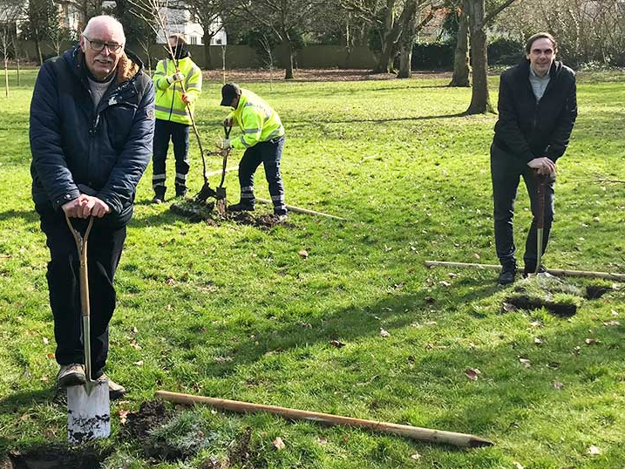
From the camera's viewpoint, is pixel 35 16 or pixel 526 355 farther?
pixel 35 16

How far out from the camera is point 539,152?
276 inches

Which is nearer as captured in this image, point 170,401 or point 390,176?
point 170,401

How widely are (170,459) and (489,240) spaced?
5.86 meters

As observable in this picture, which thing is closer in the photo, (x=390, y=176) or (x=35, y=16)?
(x=390, y=176)

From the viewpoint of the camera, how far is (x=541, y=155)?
7.01 m

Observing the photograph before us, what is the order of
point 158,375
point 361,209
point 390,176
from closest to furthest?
point 158,375 < point 361,209 < point 390,176

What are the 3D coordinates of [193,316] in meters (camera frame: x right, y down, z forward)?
(-1.04, 0.71, 6.32)

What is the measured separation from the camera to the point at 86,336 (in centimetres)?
396

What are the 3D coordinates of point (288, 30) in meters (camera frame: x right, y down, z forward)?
(-1.34, -11.11, 39.93)

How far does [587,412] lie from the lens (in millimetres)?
4783

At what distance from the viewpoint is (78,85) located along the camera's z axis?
410 cm

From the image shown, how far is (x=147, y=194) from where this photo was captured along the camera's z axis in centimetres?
1055

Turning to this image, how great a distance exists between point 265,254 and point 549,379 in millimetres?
3725

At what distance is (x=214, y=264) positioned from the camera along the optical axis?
778 cm

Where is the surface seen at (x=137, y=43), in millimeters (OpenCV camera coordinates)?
(-11557, -12627, 47807)

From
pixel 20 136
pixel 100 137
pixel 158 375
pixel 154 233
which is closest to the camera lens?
pixel 100 137

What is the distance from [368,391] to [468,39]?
32516 millimetres

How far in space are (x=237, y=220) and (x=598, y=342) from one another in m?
4.87

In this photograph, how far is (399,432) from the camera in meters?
4.42

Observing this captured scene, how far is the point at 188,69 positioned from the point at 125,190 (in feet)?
19.6

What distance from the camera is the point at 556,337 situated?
19.8 ft

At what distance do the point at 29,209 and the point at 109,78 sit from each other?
5954mm
